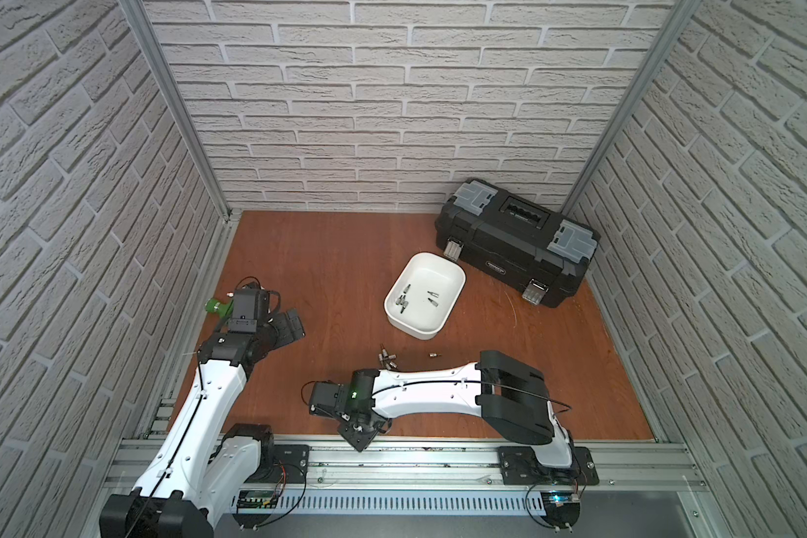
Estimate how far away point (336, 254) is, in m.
1.118
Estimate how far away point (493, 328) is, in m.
0.964
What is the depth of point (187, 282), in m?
1.037
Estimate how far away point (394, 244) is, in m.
1.142
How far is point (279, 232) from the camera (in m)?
1.173
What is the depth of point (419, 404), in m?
0.514
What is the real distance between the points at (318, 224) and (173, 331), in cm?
52.1
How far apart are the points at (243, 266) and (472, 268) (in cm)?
70.0
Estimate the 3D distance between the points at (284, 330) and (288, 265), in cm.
38.9
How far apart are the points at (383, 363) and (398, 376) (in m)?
0.345
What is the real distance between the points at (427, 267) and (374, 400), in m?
0.558
